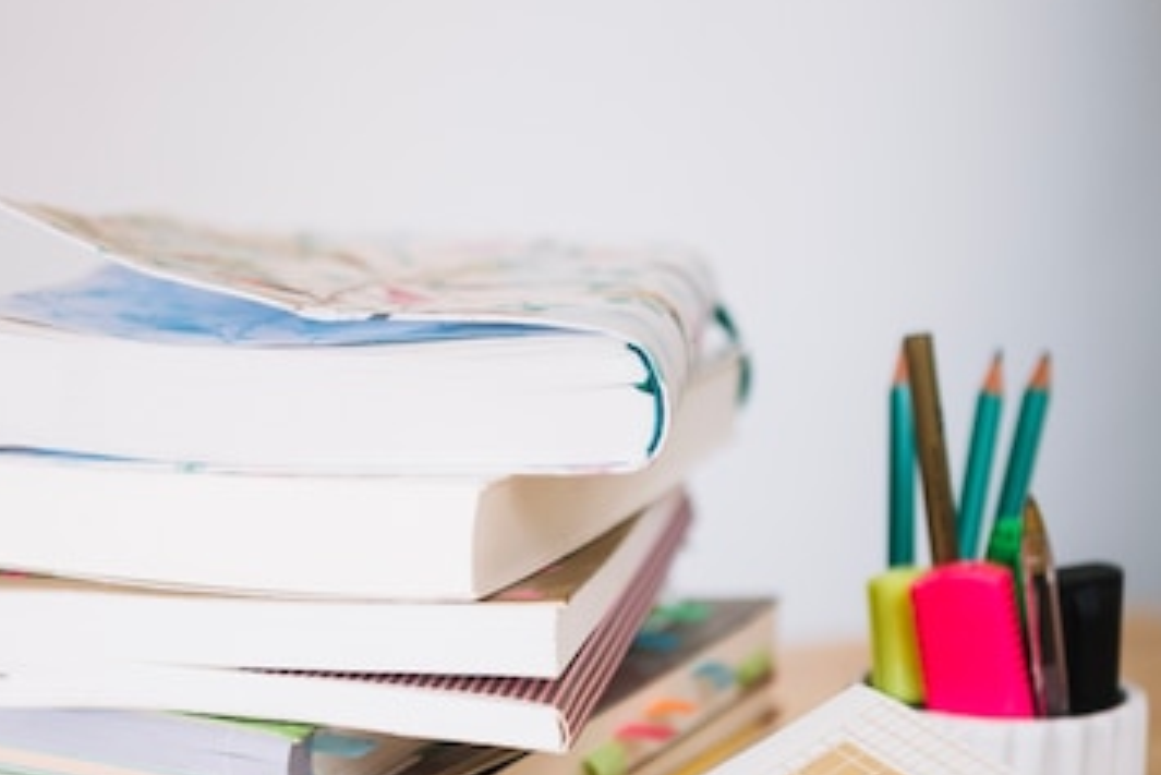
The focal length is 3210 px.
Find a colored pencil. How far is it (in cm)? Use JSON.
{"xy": [933, 449], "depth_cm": 90.4}
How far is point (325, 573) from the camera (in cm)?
79.2
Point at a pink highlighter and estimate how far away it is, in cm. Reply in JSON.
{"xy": [972, 642], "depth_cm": 85.9}
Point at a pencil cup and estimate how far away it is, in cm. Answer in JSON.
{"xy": [1071, 757], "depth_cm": 85.8}
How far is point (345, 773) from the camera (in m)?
0.81
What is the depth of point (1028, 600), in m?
0.86
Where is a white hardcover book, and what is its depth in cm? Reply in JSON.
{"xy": [230, 511], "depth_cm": 80.2}
